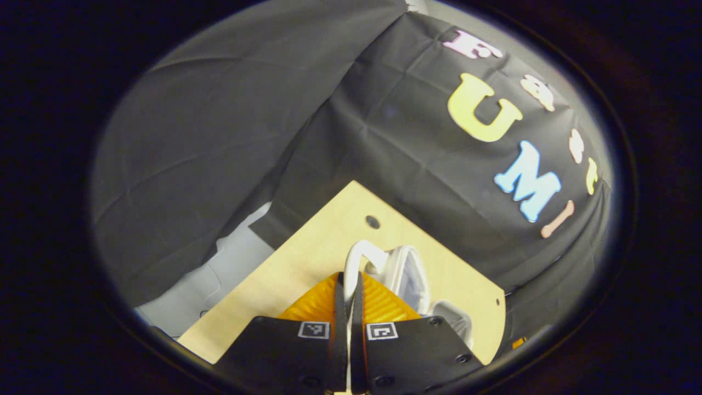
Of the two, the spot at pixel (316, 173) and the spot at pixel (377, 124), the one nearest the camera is the spot at pixel (377, 124).
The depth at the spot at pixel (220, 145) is 0.506 m.
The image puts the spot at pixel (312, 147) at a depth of 1.000 m.
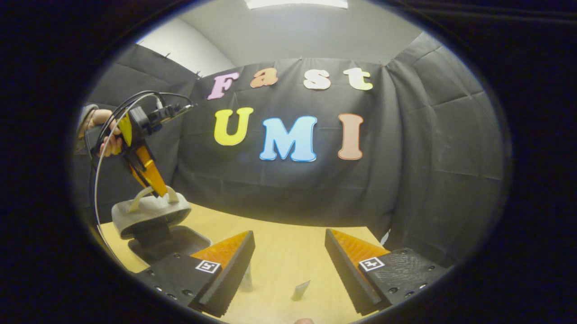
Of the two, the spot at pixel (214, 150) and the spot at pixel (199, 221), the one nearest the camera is the spot at pixel (199, 221).
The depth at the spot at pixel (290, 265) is 0.361 m.
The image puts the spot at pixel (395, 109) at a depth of 0.669 m.
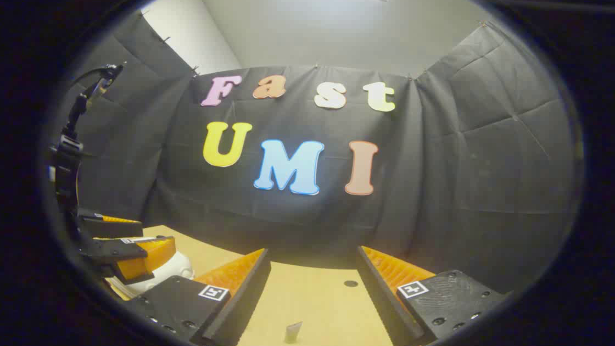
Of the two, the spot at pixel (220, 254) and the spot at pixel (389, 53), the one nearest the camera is the spot at pixel (220, 254).
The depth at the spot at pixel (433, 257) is 0.526 m.
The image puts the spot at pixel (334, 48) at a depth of 1.723 m.
